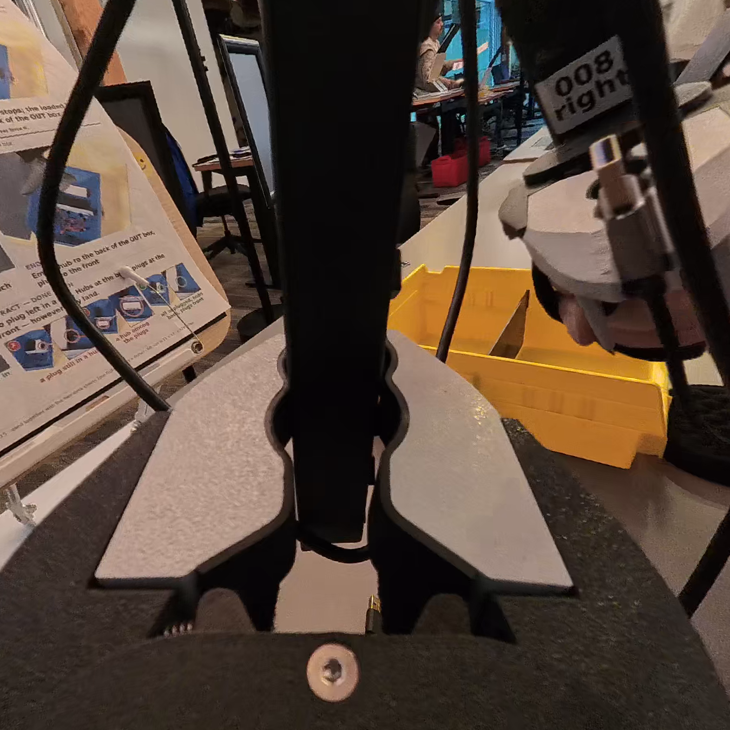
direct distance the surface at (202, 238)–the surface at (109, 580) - 464 cm.
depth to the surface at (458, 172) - 463 cm.
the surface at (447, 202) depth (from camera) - 425 cm.
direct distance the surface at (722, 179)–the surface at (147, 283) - 40 cm.
